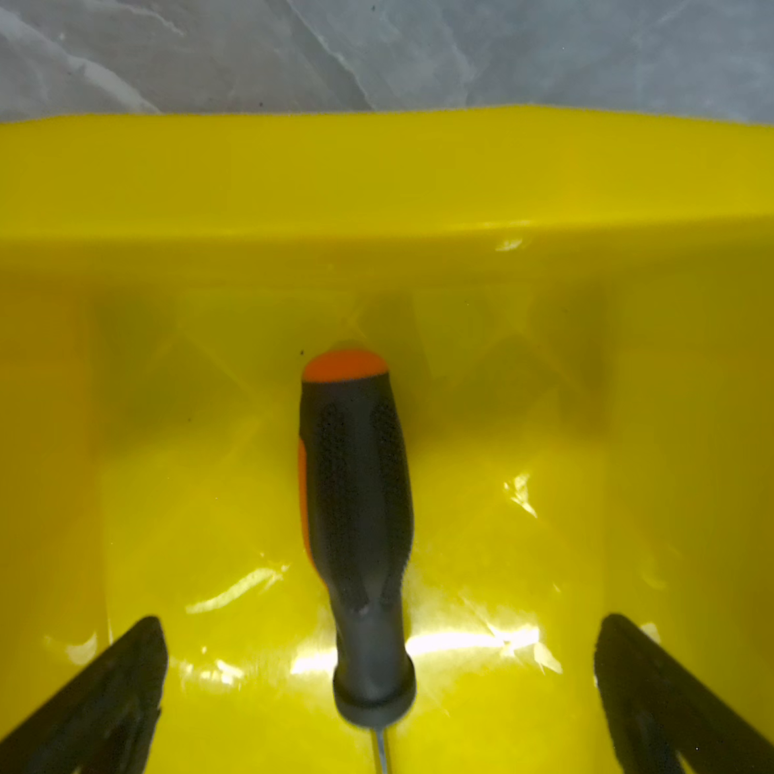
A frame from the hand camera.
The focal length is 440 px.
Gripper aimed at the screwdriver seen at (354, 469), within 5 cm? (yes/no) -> yes
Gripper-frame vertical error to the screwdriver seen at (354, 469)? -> up by 2.2 cm
